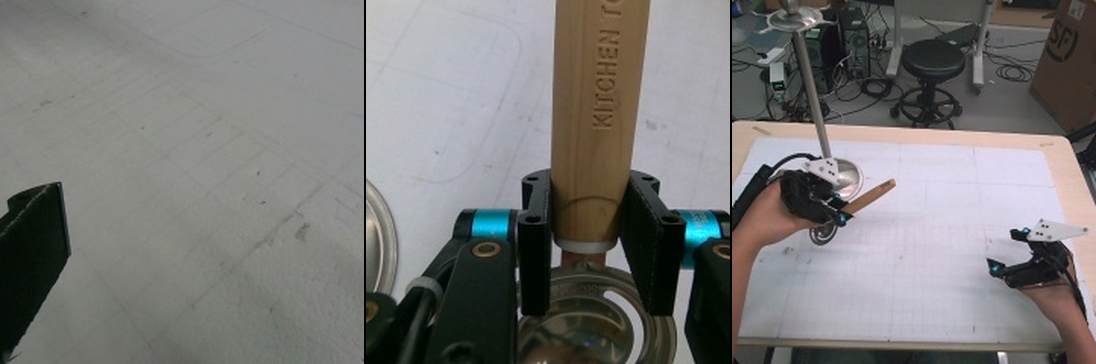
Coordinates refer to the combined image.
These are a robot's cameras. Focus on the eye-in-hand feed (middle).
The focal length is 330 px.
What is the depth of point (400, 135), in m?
0.24
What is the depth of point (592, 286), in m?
0.09
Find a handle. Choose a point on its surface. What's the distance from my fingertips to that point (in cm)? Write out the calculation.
Where the fingertips would meet: pixel (583, 204), depth ≈ 11.4 cm
Handle: pixel (600, 97), depth ≈ 8.2 cm
Forward = object depth − fingertip depth = 8.2 − 11.4 = -3.2 cm
Right of the fingertips ≈ 0.1 cm
Down from the fingertips ≈ -2.8 cm
Distance = √(forward² + right² + down²) = √((-3.2)² + 0.1² + (-2.8)²) = 4.3 cm
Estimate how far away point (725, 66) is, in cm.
26.0
